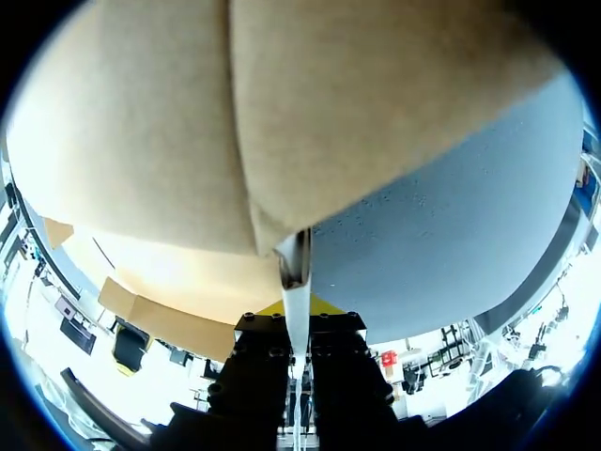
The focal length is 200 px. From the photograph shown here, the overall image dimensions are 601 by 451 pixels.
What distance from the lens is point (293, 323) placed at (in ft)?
0.199

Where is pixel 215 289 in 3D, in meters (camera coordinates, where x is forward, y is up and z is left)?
(0.116, -0.042, 0.057)

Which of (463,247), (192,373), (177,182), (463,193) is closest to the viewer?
(177,182)

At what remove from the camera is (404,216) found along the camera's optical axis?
10.2 centimetres

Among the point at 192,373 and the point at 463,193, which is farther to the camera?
the point at 192,373

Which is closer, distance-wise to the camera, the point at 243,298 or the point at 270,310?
the point at 270,310

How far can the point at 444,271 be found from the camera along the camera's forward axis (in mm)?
134

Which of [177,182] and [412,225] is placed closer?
[177,182]

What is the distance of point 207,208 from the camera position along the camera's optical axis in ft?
0.233

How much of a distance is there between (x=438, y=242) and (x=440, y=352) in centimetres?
579.4

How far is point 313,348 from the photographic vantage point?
2.56 inches

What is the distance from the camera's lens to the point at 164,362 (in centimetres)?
283.1

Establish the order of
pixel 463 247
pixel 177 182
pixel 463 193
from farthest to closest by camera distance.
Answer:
pixel 463 247 → pixel 463 193 → pixel 177 182

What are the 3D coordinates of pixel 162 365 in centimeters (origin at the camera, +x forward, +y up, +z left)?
(268.8, -308.7, 306.7)

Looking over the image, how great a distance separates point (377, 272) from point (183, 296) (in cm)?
15.0

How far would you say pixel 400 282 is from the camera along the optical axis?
0.140 metres

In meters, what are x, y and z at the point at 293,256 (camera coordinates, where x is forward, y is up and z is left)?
(0.055, -0.008, 0.002)

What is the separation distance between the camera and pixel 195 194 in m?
0.068

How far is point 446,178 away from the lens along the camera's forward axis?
0.086 meters

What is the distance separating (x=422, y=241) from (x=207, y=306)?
6.43 inches

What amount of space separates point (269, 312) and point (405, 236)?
0.295ft

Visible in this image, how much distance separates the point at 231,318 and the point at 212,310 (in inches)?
0.64

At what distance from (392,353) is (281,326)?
3267 mm
